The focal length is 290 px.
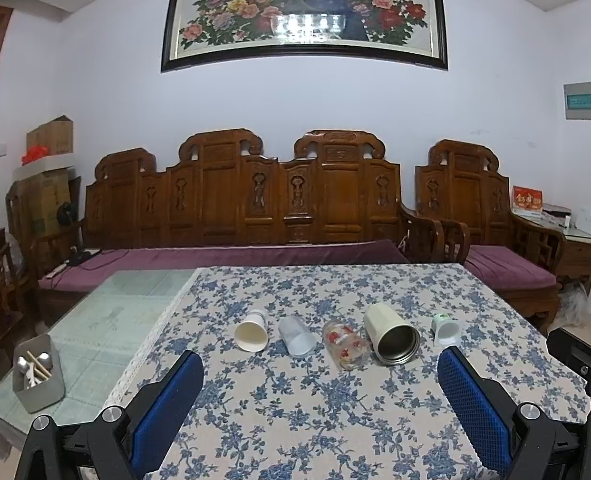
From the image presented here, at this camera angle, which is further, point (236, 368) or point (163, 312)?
point (163, 312)

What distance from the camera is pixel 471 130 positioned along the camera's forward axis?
60.79 inches

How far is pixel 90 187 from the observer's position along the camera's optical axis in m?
1.692

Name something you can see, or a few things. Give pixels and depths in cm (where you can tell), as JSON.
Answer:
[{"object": "white paper cup", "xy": [252, 330], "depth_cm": 56.6}, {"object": "frosted plastic cup", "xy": [297, 336], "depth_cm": 57.9}, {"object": "blue-flowered tablecloth", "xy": [322, 412], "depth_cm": 40.7}, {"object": "bare glass tabletop", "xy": [132, 302]}, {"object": "cream steel tumbler", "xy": [391, 333]}, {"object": "carved wooden sofa", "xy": [246, 212], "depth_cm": 166.5}]

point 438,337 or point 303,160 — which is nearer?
point 438,337

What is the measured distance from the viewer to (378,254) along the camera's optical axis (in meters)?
1.445

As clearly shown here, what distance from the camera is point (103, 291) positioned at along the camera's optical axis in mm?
857

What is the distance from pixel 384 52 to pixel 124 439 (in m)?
1.942

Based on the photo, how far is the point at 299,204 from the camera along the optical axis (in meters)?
1.651

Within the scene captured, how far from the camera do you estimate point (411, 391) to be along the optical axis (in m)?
0.434

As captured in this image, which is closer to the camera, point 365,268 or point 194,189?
point 365,268

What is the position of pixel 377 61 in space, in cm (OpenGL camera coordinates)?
(46.6, 110.5, -149.0)

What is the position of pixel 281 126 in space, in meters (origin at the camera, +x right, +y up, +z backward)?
(-0.092, 0.668, -1.626)

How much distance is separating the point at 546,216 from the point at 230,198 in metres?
2.095

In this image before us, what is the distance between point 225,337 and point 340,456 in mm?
378

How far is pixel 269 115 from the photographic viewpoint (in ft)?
5.291

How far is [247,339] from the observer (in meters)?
0.571

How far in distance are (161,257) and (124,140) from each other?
90.2 centimetres
